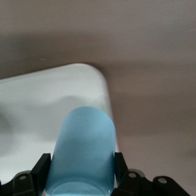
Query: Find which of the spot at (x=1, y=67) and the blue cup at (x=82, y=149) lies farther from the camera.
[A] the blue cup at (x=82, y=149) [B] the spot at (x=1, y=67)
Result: B
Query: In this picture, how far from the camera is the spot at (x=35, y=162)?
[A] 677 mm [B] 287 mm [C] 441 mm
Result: B
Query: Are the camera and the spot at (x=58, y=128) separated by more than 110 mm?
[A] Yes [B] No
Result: A
